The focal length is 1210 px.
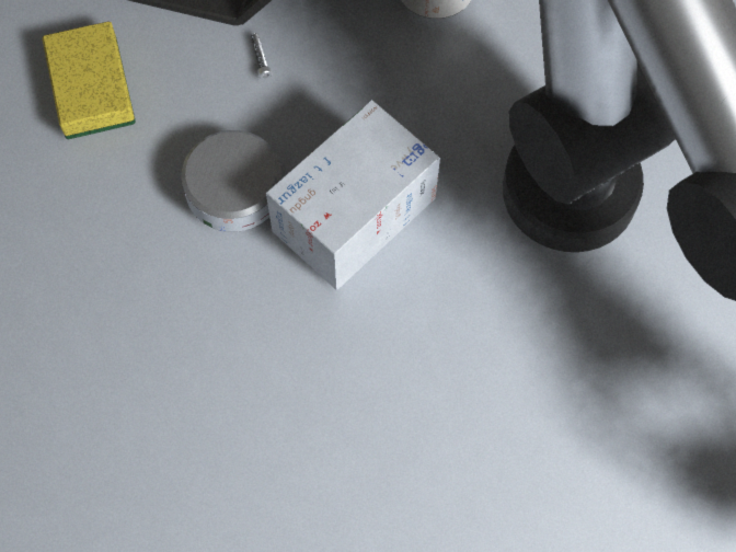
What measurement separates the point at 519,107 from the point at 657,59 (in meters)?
0.190

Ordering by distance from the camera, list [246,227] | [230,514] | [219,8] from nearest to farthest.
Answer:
1. [230,514]
2. [246,227]
3. [219,8]

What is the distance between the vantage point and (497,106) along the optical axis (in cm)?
109.2

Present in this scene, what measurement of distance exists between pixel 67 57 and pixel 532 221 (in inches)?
17.28

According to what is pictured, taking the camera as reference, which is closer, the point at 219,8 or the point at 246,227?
the point at 246,227

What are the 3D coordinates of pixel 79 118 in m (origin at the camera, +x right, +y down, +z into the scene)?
(-0.252, -0.137, 1.057)

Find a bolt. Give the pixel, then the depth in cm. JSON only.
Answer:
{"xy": [261, 57], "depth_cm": 110.1}

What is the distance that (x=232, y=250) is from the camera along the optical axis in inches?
40.80

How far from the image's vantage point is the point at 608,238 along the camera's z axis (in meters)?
1.021

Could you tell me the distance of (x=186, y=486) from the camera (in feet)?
3.136

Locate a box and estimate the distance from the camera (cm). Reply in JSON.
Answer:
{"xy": [353, 194], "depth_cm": 97.3}

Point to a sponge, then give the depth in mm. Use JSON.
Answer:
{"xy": [88, 80], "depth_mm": 1072}

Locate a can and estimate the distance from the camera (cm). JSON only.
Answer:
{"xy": [230, 180], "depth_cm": 102.3}

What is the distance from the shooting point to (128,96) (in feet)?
3.512

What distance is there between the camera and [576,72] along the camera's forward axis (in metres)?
0.867

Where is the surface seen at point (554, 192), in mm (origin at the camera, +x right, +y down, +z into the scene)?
(148, -66, 956)

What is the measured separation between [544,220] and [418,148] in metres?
0.123

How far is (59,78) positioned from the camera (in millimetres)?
1073

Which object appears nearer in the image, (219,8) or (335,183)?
(335,183)

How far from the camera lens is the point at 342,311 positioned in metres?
1.014

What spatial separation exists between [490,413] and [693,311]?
0.645 feet
